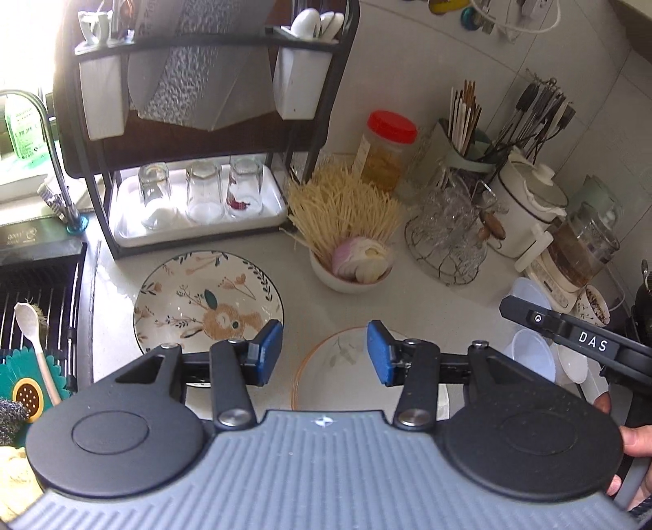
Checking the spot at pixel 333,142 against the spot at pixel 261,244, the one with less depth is the spot at pixel 261,244.
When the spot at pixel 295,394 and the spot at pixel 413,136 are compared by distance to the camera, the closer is the spot at pixel 295,394.
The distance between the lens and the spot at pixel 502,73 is 0.520 metres.
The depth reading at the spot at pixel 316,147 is 0.373 metres.
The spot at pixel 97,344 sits 0.285 metres from the camera.
